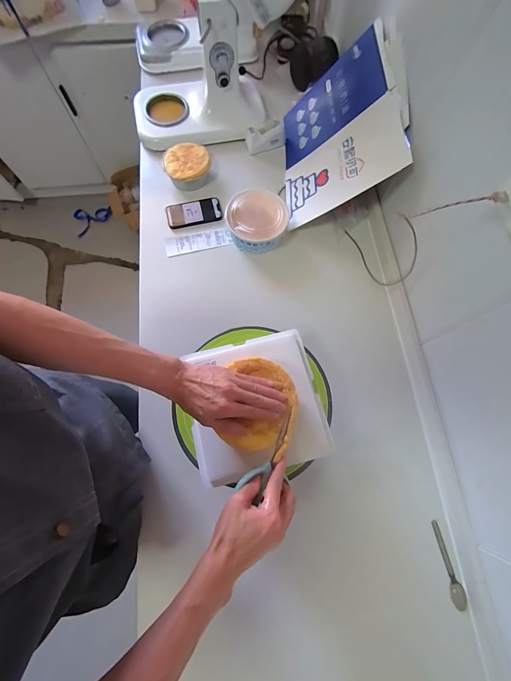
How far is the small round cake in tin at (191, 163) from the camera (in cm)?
83.4
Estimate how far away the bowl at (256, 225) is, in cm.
75.8
